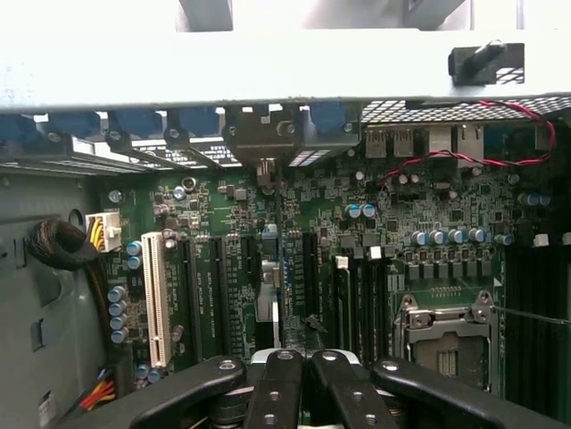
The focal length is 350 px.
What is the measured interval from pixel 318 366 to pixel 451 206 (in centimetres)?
18.2

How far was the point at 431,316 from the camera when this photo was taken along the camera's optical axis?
244 millimetres

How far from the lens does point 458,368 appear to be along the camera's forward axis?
0.814ft

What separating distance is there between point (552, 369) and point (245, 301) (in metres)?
0.228

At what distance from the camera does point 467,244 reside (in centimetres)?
24.4

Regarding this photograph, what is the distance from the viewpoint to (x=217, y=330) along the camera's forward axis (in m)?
0.237

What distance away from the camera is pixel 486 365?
0.819 feet

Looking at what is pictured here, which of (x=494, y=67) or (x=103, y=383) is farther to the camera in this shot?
(x=103, y=383)

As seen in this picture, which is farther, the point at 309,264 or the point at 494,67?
the point at 309,264

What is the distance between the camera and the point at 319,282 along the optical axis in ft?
0.786

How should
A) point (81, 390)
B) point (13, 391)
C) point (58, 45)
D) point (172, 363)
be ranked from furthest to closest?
point (172, 363) > point (81, 390) > point (13, 391) > point (58, 45)

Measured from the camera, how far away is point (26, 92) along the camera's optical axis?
80 mm

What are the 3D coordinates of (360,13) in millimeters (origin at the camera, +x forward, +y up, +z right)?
(246, 144, 54)

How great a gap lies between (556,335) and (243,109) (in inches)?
10.92

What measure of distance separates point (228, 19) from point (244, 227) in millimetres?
137

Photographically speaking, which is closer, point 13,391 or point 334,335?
point 13,391

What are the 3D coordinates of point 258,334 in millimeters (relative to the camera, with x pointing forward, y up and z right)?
(163, -54, -12)

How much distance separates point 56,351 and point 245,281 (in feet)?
0.370

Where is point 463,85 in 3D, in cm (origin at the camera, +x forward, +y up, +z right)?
(8.7, 3.3, 4.5)

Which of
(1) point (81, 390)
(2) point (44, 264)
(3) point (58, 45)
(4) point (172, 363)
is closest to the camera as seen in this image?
(3) point (58, 45)

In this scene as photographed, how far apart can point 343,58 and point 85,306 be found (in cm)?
21.5

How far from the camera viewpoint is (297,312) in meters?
0.239

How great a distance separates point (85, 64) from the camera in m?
0.080
